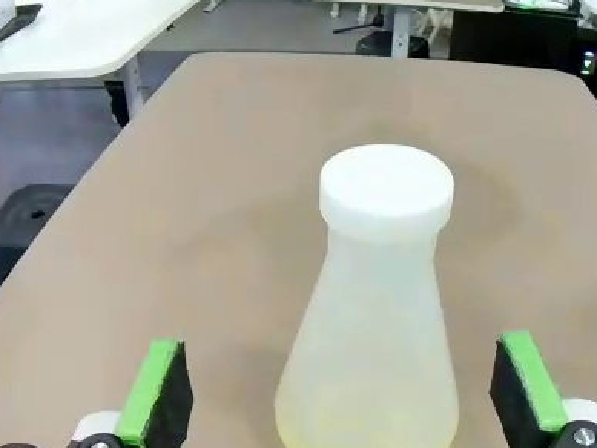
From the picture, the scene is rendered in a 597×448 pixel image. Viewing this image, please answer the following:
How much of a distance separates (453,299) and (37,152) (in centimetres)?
257.7

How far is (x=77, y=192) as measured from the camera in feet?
1.687

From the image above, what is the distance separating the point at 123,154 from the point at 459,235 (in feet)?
1.162

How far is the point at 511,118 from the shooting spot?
0.620 meters

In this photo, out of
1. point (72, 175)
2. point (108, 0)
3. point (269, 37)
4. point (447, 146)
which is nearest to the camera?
point (447, 146)

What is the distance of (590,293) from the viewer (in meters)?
0.383

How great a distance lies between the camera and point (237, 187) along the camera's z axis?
515mm

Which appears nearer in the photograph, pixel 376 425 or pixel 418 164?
pixel 418 164

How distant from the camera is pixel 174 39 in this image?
367.2 cm

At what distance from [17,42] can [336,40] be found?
9.299 feet

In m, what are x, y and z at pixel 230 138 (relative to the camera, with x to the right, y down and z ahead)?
(-0.074, -0.091, 0.592)

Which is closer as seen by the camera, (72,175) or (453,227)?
(453,227)

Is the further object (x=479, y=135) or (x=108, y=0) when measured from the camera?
(x=108, y=0)

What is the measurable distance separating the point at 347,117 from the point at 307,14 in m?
3.715

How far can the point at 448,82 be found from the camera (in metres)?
0.711

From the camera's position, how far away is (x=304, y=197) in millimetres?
500

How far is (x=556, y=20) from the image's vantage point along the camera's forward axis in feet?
4.994

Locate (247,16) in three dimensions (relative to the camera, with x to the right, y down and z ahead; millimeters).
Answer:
(-407, -1586, 4042)

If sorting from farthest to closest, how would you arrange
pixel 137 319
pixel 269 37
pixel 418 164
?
pixel 269 37, pixel 137 319, pixel 418 164

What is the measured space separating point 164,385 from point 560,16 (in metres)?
1.732

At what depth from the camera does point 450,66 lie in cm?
75.7

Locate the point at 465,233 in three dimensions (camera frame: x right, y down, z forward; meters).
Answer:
(0.140, 0.009, 0.450)

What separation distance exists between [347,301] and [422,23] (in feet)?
8.161
